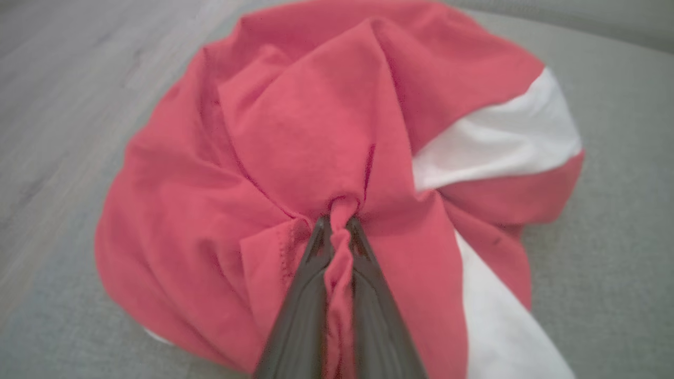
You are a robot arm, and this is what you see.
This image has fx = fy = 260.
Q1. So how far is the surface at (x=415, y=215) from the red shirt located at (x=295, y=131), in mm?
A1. 55 mm.

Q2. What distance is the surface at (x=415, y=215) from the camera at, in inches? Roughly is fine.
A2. 4 in.

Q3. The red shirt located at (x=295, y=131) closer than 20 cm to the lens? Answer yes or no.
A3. Yes.

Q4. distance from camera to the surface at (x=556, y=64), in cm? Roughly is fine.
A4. 20 cm.

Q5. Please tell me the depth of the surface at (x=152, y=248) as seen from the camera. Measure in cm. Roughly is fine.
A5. 9 cm.

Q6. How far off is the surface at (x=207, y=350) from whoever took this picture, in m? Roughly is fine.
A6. 0.09 m.

